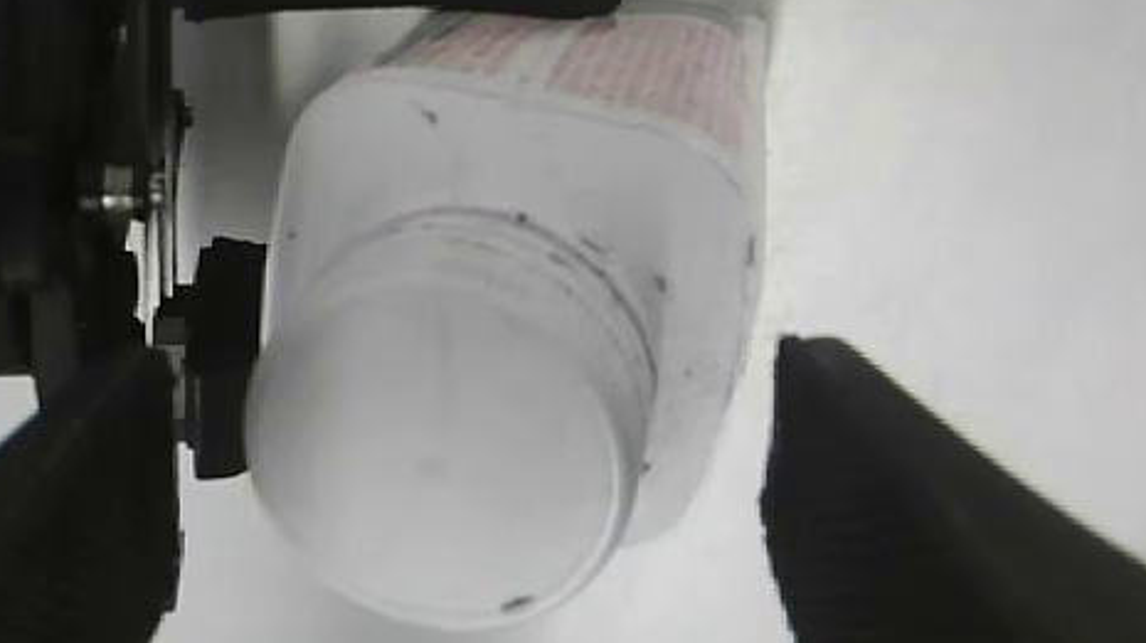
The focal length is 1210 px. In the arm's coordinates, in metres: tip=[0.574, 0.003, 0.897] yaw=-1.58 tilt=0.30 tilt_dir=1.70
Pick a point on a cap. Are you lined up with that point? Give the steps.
Cap: pixel (444, 456)
Spot straight below the gripper: (474, 430)
Error right in the picture ≈ 0.001 m
Error up in the picture ≈ 0.008 m (measured in the arm's xy plane; from this camera angle, the point appears below the landing spot)
Picture right, in the arm's axes = (cos(yaw), sin(yaw)) = (cos(-1.58), sin(-1.58)) = (-0.009, -1.000)
Picture up, in the arm's axes = (-sin(yaw), cos(yaw)) = (1.000, -0.009)
Move = error right × picture right + error up × picture up = 0.001 × (-0.009, -1.000) + 0.008 × (1.000, -0.009) = (0.008, -0.001) m
Goal = tip + move = (0.574, 0.003) + (0.008, -0.001) = (0.582, 0.002) m
Distance to move = √(0.008² + (-0.001)²) = 0.008 m
Lined up (within 0.02 m)? 0.008 < 0.02, so yes
